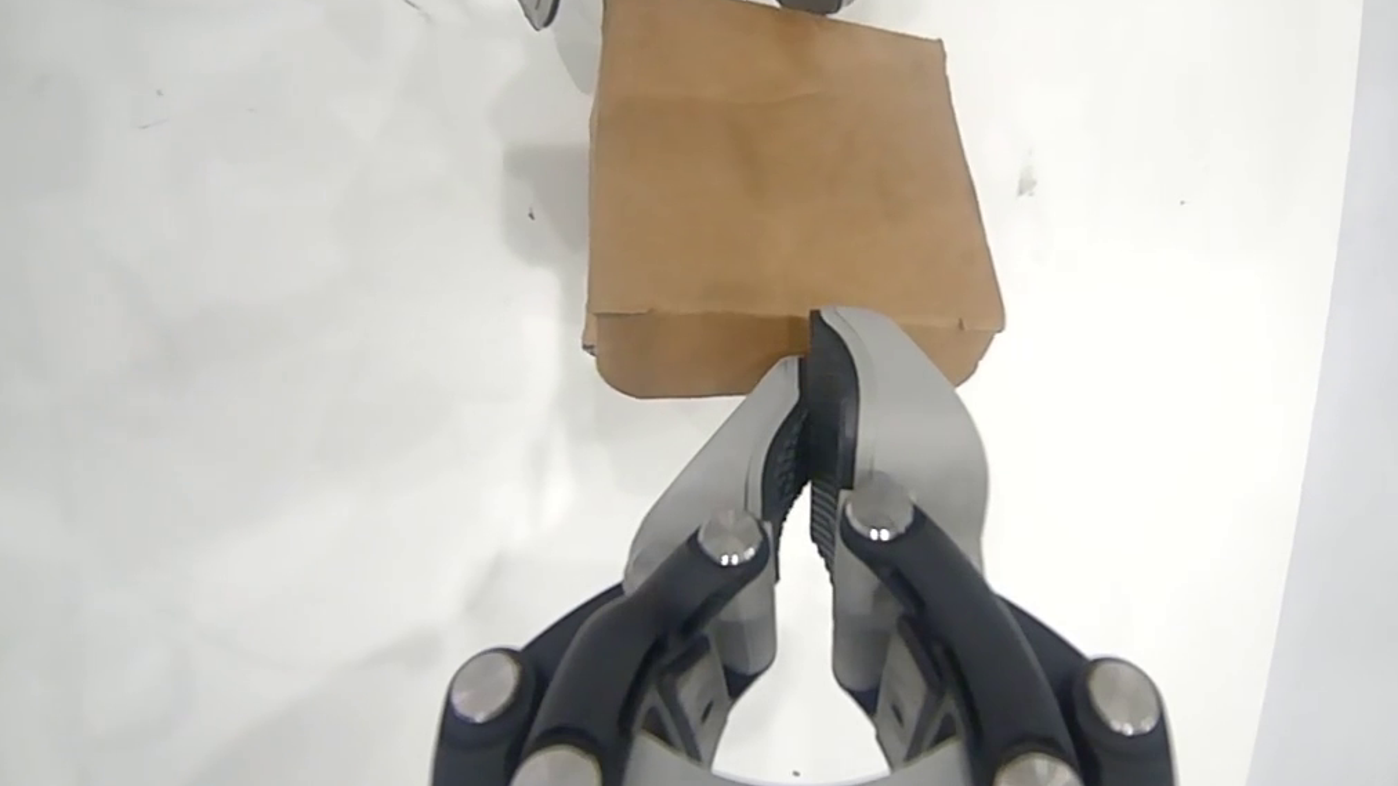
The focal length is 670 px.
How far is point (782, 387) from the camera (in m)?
0.111
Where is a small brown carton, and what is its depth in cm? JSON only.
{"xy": [782, 177], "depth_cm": 12.8}
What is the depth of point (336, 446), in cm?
20.4
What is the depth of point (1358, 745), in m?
0.384
